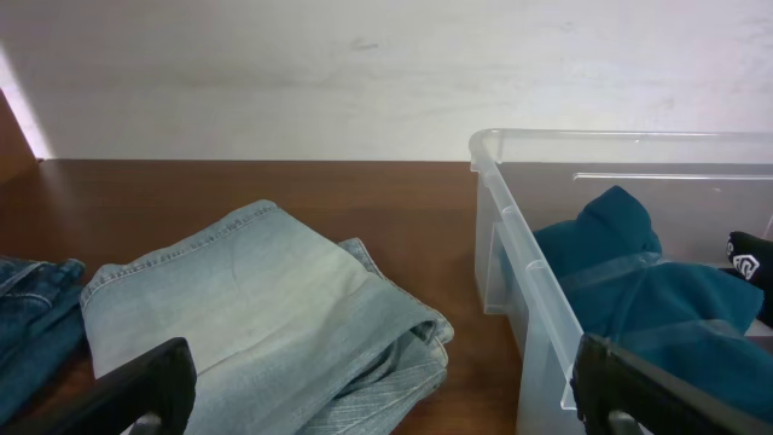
[request] Is it the light-blue denim garment at pixel (320, 358) or the dark blue garment at pixel (41, 322) that is farther from the gripper's fingertips?
[reply] the dark blue garment
[request] Which horizontal direction in the frame leads the dark blue garment at pixel (41, 322) to the teal garment at pixel (674, 309)?
[reply] right
